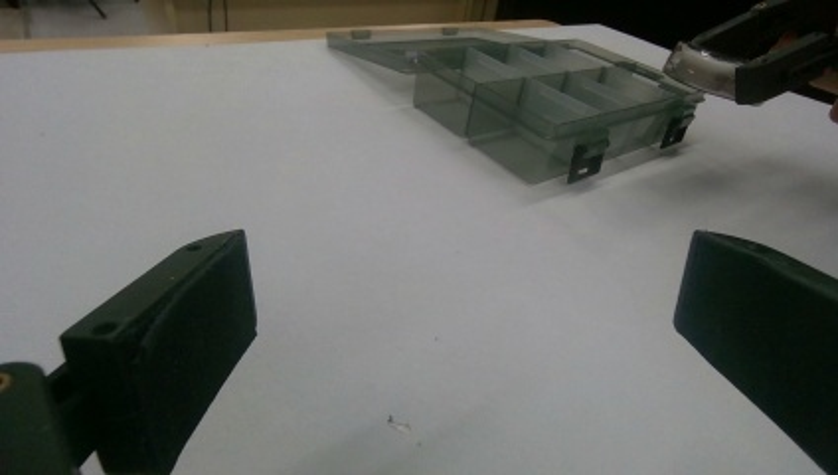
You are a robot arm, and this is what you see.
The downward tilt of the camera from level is 39°.
